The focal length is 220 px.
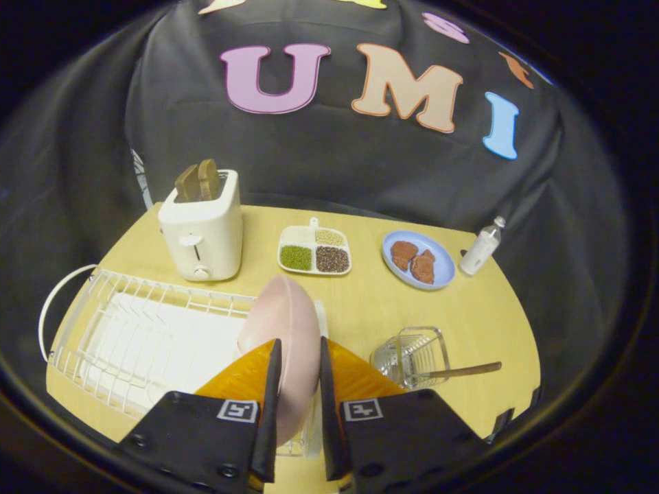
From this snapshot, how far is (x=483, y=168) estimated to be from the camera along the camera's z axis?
23.72 inches

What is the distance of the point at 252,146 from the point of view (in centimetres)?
60.1

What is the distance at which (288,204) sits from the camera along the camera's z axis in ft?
2.487

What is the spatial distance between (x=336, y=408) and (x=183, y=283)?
422mm

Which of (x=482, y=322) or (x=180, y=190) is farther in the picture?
(x=482, y=322)

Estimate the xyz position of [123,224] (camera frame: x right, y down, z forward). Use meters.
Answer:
(-0.777, -0.115, 0.588)

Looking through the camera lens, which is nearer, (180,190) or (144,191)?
(180,190)

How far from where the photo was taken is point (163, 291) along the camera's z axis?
1.097 feet

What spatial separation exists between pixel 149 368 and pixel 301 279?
1.137 ft

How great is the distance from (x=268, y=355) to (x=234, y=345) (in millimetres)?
237

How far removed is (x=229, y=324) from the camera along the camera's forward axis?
32.0 cm

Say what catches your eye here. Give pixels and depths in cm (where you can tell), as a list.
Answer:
- wooden-handled spoon (463, 371)
- pink plate (281, 322)
- clear basket (411, 353)
- white dish rack (133, 329): 25.5 cm

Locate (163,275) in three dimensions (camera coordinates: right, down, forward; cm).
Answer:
(-34.6, 6.6, 37.4)

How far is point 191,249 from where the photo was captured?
319mm

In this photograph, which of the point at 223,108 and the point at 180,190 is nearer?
the point at 180,190

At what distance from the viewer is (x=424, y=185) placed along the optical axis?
0.683m

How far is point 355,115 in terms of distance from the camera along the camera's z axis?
0.543 m

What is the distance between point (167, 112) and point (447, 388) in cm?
109.5
